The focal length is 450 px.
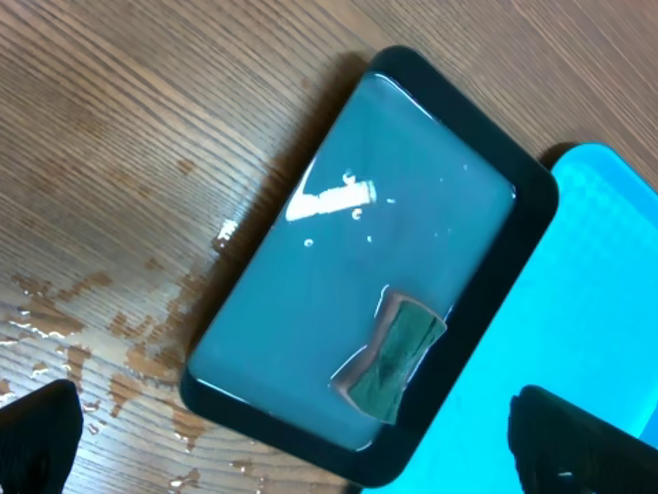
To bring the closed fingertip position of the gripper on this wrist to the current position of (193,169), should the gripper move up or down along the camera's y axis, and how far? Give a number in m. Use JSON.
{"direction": "up", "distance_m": 0.085}

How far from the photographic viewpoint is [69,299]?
0.890 feet

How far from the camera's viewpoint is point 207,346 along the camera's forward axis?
12.01 inches

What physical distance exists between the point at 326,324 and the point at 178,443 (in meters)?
0.14

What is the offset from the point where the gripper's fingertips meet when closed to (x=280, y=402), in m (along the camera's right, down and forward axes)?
(-0.029, 0.083, 0.237)

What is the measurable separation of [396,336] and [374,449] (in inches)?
3.91

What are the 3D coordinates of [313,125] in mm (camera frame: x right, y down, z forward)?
(-12, -85, 314)

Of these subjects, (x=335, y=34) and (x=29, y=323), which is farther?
(x=335, y=34)

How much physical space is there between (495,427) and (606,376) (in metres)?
0.14

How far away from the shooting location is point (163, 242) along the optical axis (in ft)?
0.94

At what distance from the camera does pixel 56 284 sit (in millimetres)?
267

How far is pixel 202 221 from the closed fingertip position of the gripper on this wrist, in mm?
221

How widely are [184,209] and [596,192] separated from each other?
358 millimetres

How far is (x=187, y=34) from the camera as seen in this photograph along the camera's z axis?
0.28 m

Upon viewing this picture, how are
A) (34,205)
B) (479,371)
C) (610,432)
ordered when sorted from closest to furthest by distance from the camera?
(610,432) < (34,205) < (479,371)

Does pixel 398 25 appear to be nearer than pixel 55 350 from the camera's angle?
No

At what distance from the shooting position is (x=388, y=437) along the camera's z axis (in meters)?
0.36

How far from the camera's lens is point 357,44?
31.7 cm

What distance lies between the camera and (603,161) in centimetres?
39.9

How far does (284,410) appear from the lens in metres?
0.33

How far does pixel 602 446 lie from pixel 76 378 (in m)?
0.30

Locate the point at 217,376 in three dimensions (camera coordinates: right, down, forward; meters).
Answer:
(-0.080, 0.092, 0.311)

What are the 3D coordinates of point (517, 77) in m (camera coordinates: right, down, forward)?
(0.152, -0.137, 0.371)

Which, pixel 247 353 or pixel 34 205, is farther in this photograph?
pixel 247 353

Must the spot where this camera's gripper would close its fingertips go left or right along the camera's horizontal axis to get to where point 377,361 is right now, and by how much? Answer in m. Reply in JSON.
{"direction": "right", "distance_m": 0.044}

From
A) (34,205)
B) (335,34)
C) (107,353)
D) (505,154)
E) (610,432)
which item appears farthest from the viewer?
(505,154)

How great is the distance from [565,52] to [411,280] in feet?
0.76
